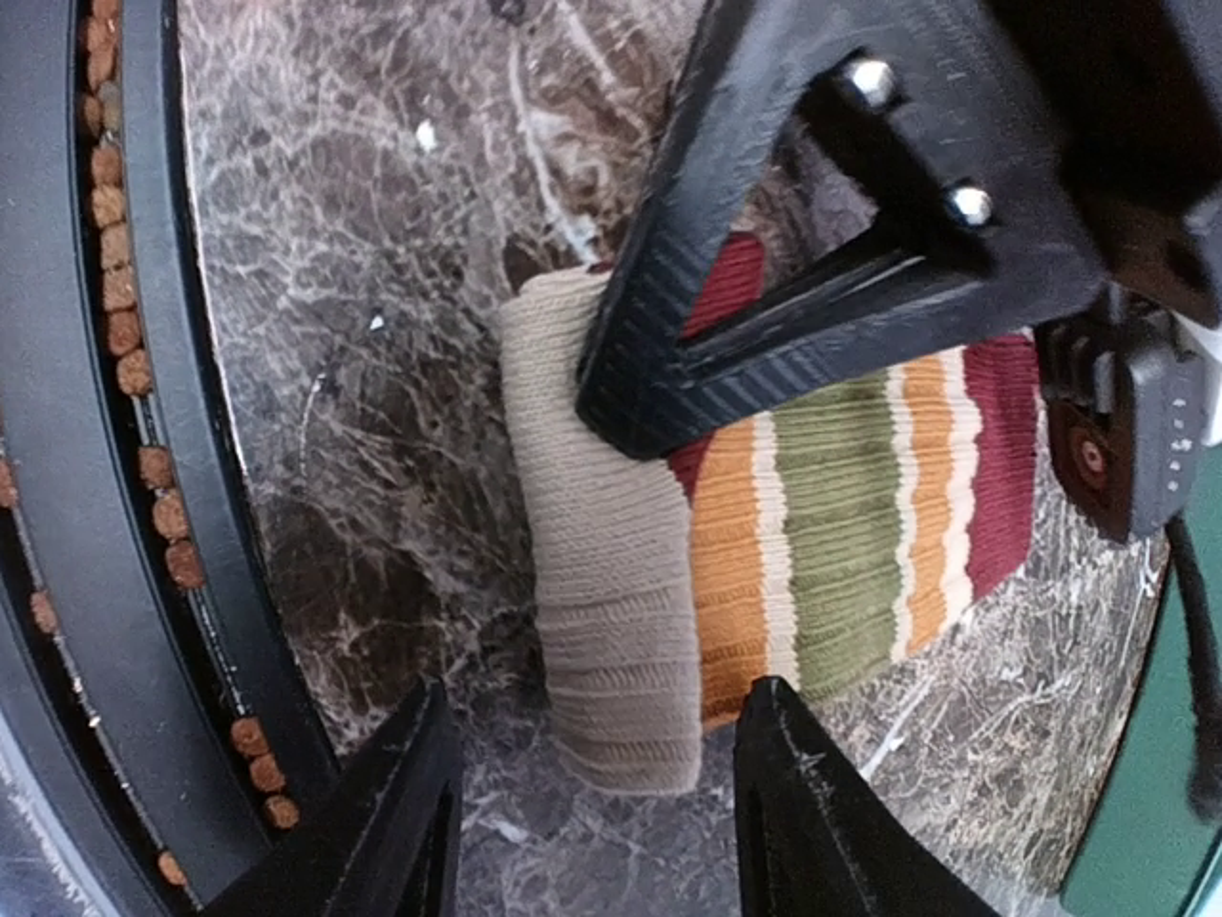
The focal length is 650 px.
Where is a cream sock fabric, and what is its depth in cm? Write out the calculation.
Pixel: (608, 514)
Edge pixels: (533, 544), (690, 521)
Size in the image = √((690 − 533)² + (544 − 521)²) = 159 px
Physical size ≈ 2.5 cm
Depth = focal length × physical size / size in the image = 650 × 2.5 / 159 = 10.2 cm
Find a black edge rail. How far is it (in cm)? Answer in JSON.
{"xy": [188, 390], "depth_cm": 9.0}
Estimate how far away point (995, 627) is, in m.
0.178
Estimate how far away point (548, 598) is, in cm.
10.2
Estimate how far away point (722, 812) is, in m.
0.140
